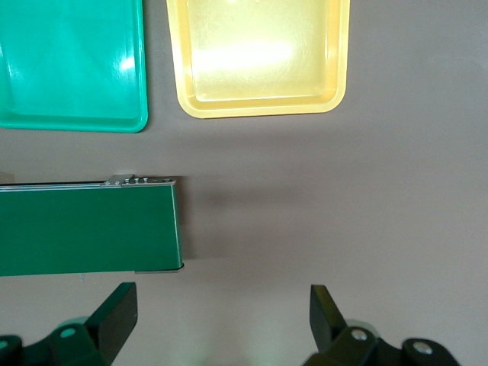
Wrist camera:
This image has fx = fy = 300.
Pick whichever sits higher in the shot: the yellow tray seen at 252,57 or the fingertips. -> The yellow tray seen at 252,57 is higher in the shot.
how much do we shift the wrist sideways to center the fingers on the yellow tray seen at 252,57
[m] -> 0.024m to the right, more or less.
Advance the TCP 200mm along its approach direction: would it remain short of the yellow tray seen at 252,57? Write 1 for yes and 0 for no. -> 1
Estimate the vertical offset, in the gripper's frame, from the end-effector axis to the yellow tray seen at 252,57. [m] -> Move the gripper 0.225m up.
